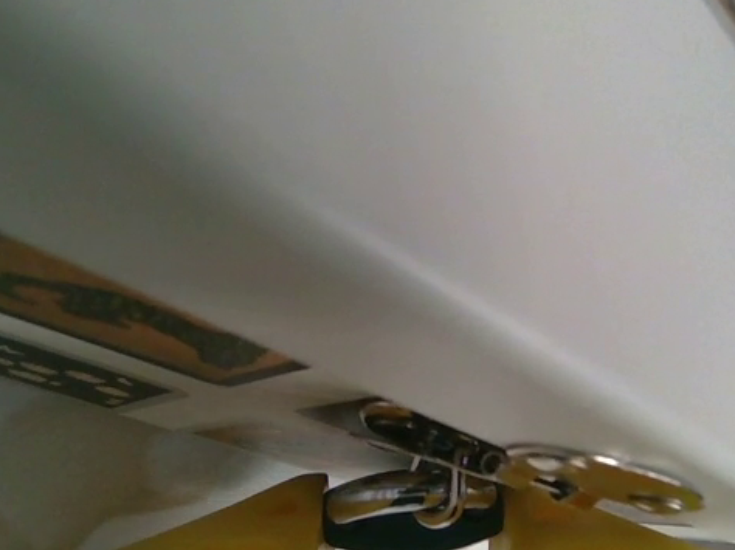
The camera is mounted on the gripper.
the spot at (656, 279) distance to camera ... 2.2 inches.
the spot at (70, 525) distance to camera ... 3.8 inches.
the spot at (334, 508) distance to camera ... 3.2 inches.
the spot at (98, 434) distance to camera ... 4.0 inches.
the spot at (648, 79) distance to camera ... 2.4 inches.
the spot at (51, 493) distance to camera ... 3.8 inches.
